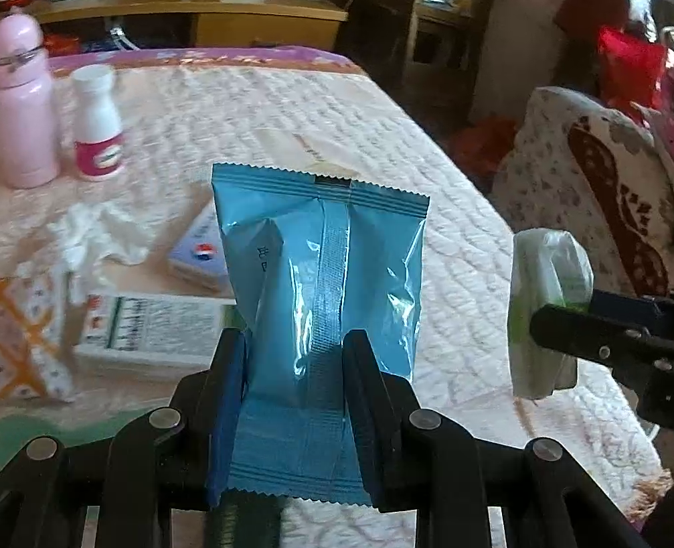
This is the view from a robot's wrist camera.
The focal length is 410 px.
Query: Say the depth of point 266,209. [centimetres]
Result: 14 cm
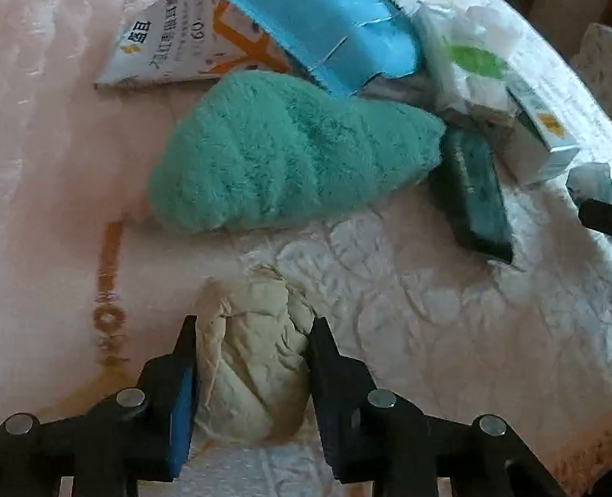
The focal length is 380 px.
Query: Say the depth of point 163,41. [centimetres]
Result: 18 cm
